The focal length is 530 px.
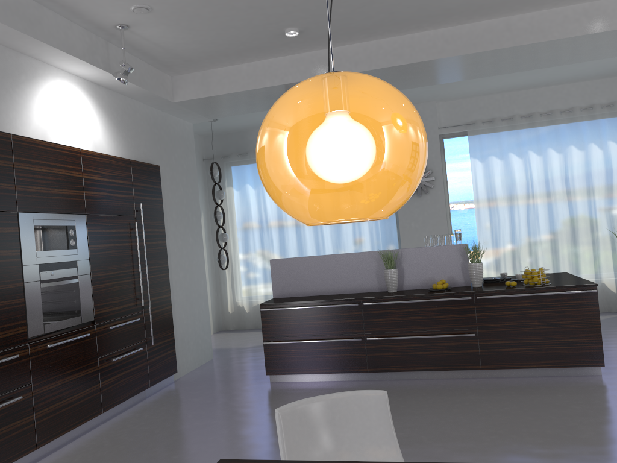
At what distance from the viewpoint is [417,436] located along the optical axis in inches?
153

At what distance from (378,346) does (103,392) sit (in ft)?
8.65

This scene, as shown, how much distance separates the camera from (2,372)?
379 cm

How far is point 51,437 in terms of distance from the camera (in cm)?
418

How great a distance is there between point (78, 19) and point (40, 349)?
8.90 feet

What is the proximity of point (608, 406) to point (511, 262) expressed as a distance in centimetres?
430

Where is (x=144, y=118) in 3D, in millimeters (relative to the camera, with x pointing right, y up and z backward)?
(-1866, 1284, -6071)

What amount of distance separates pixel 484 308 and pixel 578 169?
162 inches

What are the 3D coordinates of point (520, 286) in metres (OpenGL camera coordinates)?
(2.06, -0.54, -5.19)

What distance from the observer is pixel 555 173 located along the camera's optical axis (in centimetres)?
814

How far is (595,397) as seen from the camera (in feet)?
14.3

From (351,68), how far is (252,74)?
3.62ft

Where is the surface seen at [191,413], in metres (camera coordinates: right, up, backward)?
(-1.08, -1.67, -4.91)

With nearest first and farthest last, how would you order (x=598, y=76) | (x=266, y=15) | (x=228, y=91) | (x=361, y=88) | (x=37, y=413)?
1. (x=361, y=88)
2. (x=37, y=413)
3. (x=266, y=15)
4. (x=228, y=91)
5. (x=598, y=76)

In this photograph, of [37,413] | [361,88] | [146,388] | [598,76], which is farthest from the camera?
[598,76]

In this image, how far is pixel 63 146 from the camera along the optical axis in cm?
462

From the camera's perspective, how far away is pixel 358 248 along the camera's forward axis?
8.89 m

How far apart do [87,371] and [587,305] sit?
179 inches

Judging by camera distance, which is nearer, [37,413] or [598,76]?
[37,413]

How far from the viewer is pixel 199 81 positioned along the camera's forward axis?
6065 millimetres

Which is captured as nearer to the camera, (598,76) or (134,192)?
(134,192)

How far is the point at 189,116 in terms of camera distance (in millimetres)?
6835

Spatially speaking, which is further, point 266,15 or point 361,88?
point 266,15
